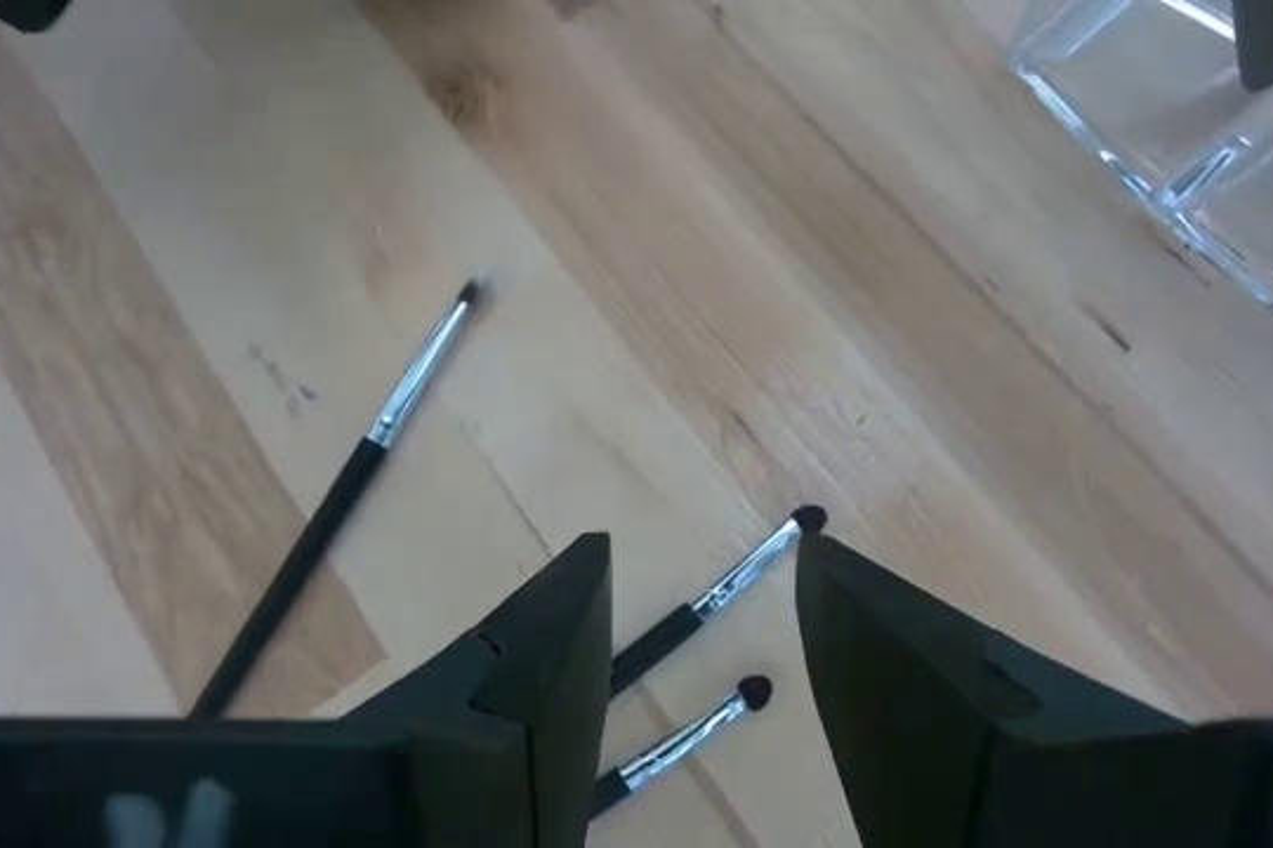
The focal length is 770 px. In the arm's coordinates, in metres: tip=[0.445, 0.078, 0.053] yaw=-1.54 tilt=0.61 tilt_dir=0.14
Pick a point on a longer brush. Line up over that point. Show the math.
Longer brush: at (326, 519)
Where the gripper would land: (700, 580)
Error right in the picture ≈ -0.087 m
Error up in the picture ≈ 0.015 m
Picture right, in the arm's axes = (cos(yaw), sin(yaw)) = (cos(-1.54), sin(-1.54)) = (0.031, -1.000)
Picture up, in the arm's axes = (-sin(yaw), cos(yaw)) = (1.000, 0.031)
Move = error right × picture right + error up × picture up = -0.087 × (0.031, -1.000) + 0.015 × (1.000, 0.031) = (0.012, 0.087) m
New position = tip + move = (0.445, 0.078) + (0.012, 0.087) = (0.457, 0.165) m
Length of the move = √(0.012² + 0.087²) = 0.088 m
Lined up already (within 0.02 m)? 0.088 ≥ 0.02, so no
